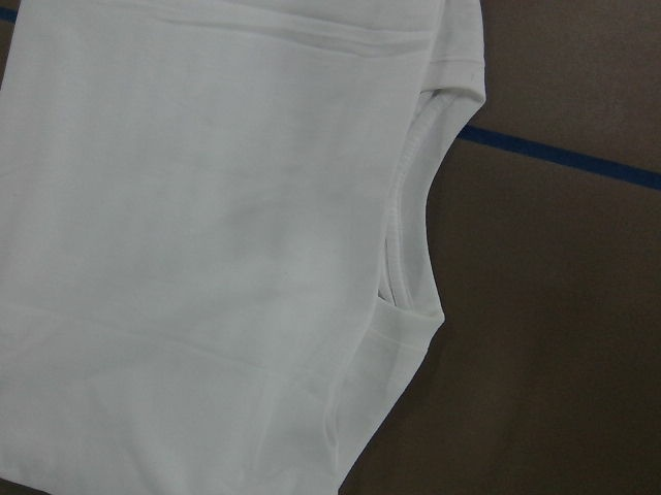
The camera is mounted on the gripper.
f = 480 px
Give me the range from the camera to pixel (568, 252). about 295 mm
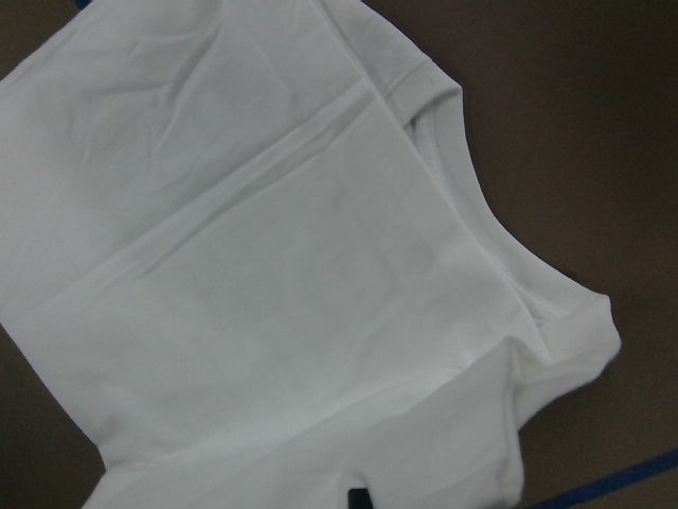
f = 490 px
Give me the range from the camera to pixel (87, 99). about 330 mm
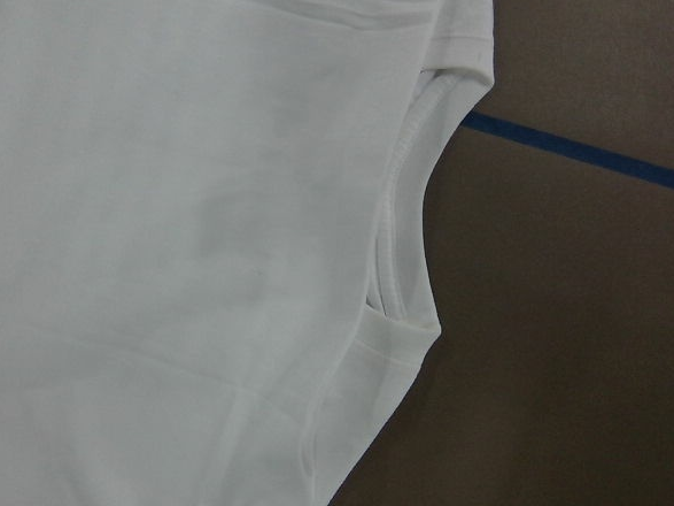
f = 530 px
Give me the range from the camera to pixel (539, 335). about 290 mm
